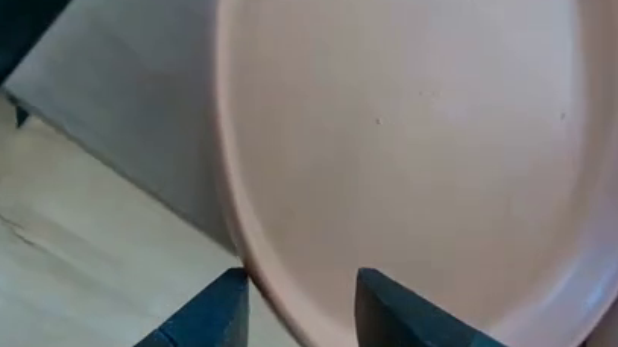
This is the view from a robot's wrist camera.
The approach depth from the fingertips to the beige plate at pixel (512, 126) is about 0.066 meters.
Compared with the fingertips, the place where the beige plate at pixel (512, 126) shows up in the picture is higher.
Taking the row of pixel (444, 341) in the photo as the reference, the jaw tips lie above it.
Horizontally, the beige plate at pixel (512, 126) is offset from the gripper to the right.
